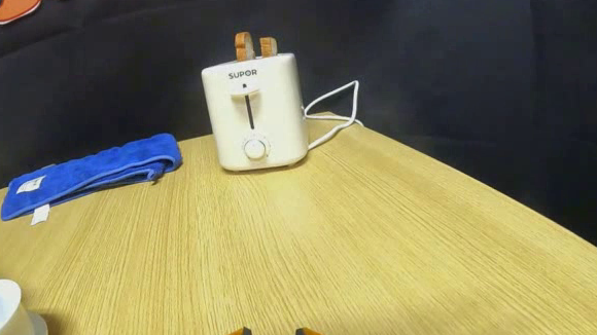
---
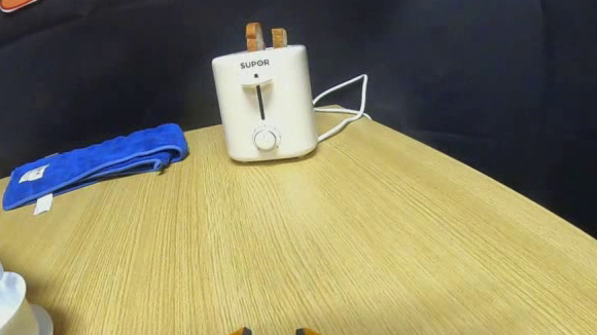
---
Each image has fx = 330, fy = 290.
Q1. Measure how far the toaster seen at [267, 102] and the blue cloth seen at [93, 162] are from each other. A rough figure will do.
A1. 32 centimetres.

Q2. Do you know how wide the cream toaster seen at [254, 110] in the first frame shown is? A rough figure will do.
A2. 13 centimetres.

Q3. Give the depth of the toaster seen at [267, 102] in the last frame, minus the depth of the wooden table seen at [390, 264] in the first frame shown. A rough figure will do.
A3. 18 centimetres.

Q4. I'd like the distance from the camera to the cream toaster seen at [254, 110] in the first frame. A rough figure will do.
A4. 42 centimetres.

